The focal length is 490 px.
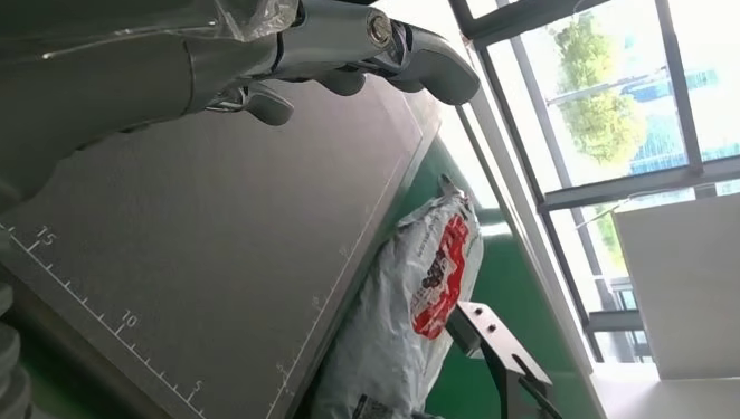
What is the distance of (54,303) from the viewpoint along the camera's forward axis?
18.1 cm

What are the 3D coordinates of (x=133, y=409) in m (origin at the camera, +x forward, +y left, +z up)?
(0.203, 0.102, -0.086)

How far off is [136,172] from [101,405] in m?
0.10

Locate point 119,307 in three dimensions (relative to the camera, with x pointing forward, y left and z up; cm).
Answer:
(20.1, 10.8, -4.2)

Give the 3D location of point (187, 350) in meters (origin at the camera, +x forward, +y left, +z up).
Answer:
(0.226, 0.087, -0.067)

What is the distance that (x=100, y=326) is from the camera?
19.4 centimetres

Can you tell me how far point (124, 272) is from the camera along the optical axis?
0.21m

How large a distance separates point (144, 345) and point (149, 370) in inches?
0.43

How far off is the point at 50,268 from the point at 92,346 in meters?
0.04

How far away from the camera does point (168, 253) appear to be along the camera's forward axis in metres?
0.23

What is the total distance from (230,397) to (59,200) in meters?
0.12

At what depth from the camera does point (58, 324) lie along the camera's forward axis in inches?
7.17

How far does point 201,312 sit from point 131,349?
0.04 metres

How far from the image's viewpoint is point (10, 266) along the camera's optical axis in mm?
170

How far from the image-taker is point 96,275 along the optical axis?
0.20 m

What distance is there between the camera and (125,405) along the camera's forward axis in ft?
0.66

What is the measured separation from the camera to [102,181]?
0.679 feet

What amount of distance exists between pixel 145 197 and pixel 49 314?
67mm
